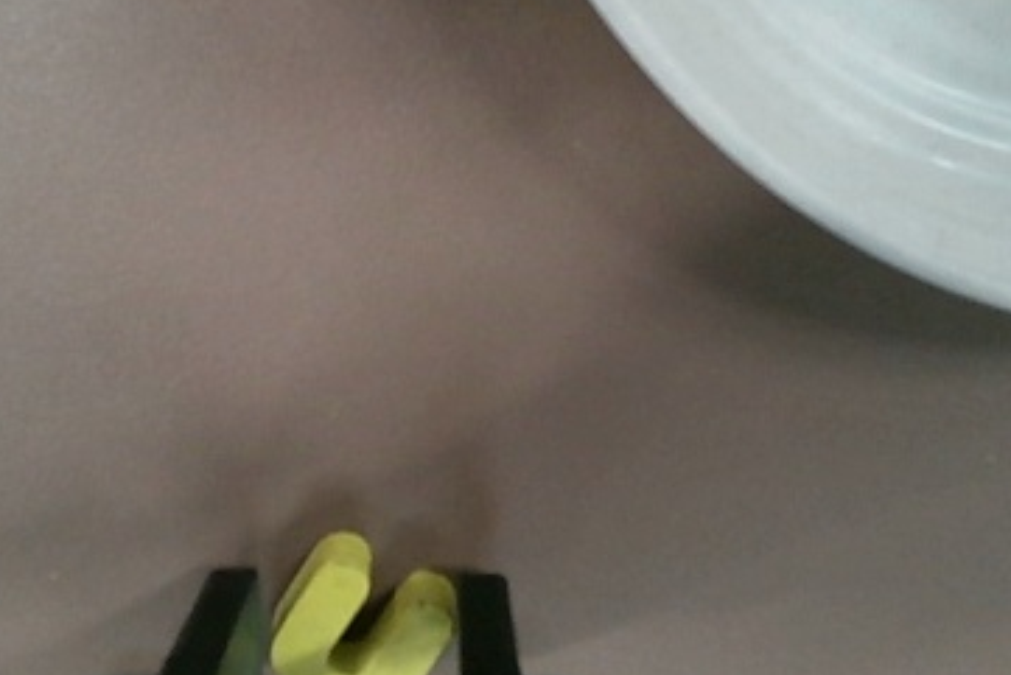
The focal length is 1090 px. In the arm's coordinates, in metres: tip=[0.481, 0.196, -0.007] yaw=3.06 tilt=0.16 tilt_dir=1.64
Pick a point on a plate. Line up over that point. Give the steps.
Plate: pixel (998, 18)
Where the gripper would land: (364, 639)
Gap right in the picture ≈ 0.082 m
Gap up in the picture ≈ 0.092 m
Picture right, in the arm's axes = (cos(yaw), sin(yaw)) = (cos(3.06), sin(3.06)) = (-0.997, 0.082)
Picture up, in the arm's axes = (-sin(yaw), cos(yaw)) = (-0.082, -0.997)
Move = gap right × picture right + gap up × picture up = 0.082 × (-0.997, 0.082) + 0.092 × (-0.082, -0.997) = (-0.089, -0.085) m
Target = tip + move = (0.481, 0.196) + (-0.089, -0.085) = (0.392, 0.111) m
Distance to move = √((-0.089)² + (-0.085)²) = 0.123 m
Lined up to begin with (within 0.02 m)? 0.123 ≥ 0.02, so no
